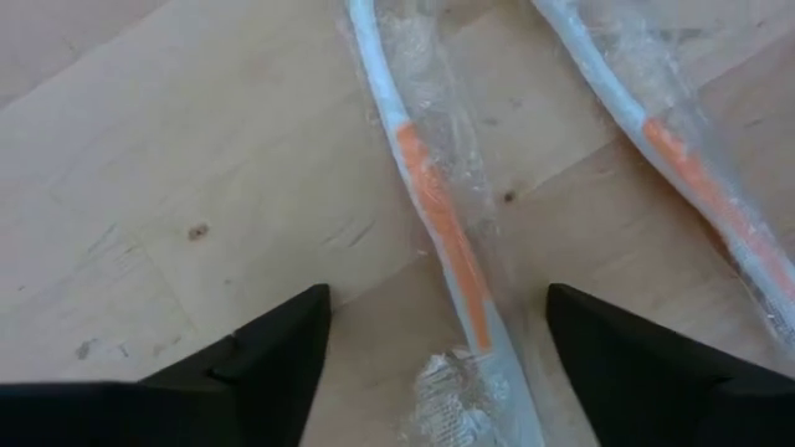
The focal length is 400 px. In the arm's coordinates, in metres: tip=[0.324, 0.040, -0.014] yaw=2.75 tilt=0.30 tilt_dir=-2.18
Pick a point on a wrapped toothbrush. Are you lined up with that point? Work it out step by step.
Wrapped toothbrush: pixel (427, 204)
Going straight down, the gripper lands at: (438, 297)
Offset right in the image ~ -0.004 m
Offset up in the image ~ 0.025 m
Image right, in the arm's axes = (cos(yaw), sin(yaw)) = (cos(2.75), sin(2.75)) = (-0.924, 0.382)
Image up, in the arm's axes = (-sin(yaw), cos(yaw)) = (-0.382, -0.924)
Move = offset right * image right + offset up * image up = -0.004 * (-0.924, 0.382) + 0.025 * (-0.382, -0.924) = (-0.006, -0.025) m
Goal = tip + move = (0.324, 0.040) + (-0.006, -0.025) = (0.318, 0.015) m
Length of the move = sqrt((-0.006)**2 + (-0.025)**2) = 0.026 m
Lined up (within 0.02 m)? 0.026 >= 0.02, so no
